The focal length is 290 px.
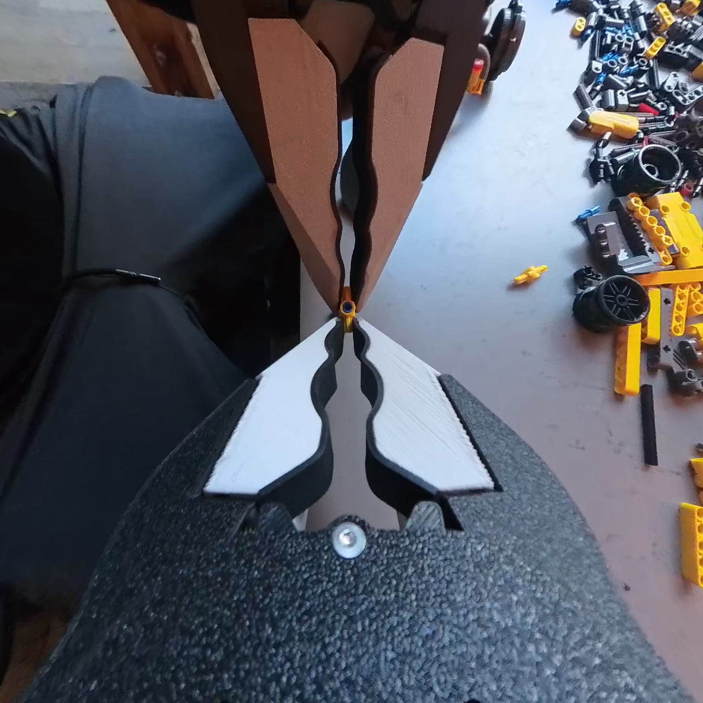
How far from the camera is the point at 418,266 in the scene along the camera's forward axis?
189 millimetres

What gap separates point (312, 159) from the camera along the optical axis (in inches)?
4.10

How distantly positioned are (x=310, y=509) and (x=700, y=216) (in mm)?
334

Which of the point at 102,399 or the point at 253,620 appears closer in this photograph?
the point at 253,620

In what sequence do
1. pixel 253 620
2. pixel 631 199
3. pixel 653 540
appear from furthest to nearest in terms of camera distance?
pixel 631 199 → pixel 653 540 → pixel 253 620

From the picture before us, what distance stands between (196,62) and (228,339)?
102.5cm

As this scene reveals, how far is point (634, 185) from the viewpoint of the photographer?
0.20 m

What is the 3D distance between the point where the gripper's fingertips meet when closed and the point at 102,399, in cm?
22.4

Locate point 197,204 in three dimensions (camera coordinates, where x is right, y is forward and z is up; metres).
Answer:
(-0.162, 0.309, 0.154)

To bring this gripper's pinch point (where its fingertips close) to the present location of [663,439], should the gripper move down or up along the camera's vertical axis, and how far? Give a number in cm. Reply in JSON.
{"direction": "down", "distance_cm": 6.7}

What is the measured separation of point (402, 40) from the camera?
9.8 cm

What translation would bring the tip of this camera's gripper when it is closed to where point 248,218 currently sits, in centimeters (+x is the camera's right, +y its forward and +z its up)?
(-11.7, 18.4, 13.8)

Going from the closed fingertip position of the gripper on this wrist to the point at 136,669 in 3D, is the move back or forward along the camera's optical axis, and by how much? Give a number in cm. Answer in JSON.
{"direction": "back", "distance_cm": 11.4}

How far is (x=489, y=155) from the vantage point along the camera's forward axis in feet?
0.70

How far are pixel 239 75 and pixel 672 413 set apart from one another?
0.27 metres

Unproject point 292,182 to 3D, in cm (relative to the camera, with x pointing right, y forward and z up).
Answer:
(-2.1, 10.6, 6.1)

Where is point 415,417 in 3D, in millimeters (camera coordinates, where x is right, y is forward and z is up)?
(18, 82, -18)

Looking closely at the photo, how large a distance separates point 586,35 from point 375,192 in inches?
11.61

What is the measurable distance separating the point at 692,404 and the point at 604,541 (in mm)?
103

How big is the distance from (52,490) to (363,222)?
0.29 meters

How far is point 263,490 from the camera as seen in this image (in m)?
0.06

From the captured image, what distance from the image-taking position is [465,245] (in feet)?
0.64

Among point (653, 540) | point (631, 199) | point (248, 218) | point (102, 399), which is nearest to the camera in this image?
point (653, 540)

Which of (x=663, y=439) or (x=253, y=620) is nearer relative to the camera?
(x=253, y=620)

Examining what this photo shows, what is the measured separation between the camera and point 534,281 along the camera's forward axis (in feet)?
0.63

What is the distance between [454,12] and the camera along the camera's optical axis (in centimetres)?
9.6
